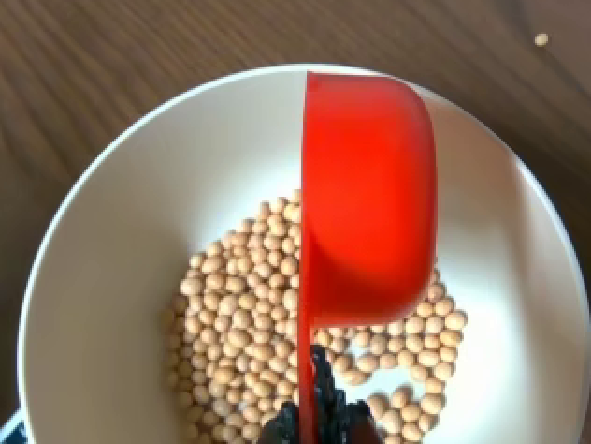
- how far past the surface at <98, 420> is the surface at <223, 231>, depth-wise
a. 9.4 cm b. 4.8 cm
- b. 4.8 cm
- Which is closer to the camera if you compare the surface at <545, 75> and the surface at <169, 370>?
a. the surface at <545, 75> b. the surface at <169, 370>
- b. the surface at <169, 370>
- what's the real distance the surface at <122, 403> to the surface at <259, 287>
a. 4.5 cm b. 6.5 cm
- b. 6.5 cm
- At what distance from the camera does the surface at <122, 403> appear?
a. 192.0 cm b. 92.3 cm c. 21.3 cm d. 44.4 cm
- c. 21.3 cm
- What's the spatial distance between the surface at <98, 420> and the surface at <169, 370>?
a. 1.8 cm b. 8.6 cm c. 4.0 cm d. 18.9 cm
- c. 4.0 cm
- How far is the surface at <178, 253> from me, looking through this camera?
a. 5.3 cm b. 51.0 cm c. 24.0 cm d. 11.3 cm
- c. 24.0 cm
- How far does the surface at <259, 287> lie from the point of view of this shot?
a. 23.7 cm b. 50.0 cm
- a. 23.7 cm
